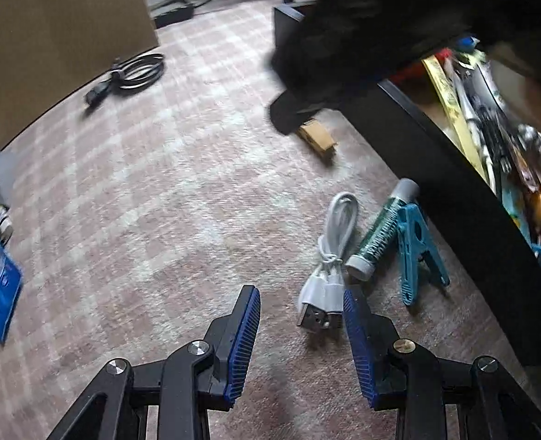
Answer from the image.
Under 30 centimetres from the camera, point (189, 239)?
yes
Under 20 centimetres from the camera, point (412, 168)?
yes
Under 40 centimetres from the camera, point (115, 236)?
yes
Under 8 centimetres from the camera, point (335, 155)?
no
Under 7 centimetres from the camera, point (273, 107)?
no
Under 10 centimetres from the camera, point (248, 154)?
no
